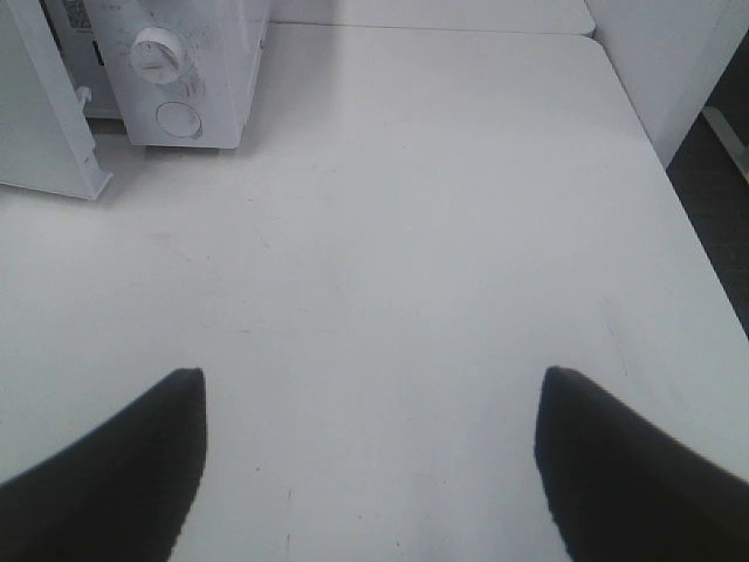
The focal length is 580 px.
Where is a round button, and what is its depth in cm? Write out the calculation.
Position in the image: (178, 120)
Edges: (157, 120), (200, 120)
Apparent size = 200 − 157 = 43 px
True size ≈ 3.5 cm
Depth = focal length × true size / apparent size = 580 × 3.5 / 43 = 47.2 cm
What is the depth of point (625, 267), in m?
0.472
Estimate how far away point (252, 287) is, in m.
0.439
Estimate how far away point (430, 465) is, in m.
0.359
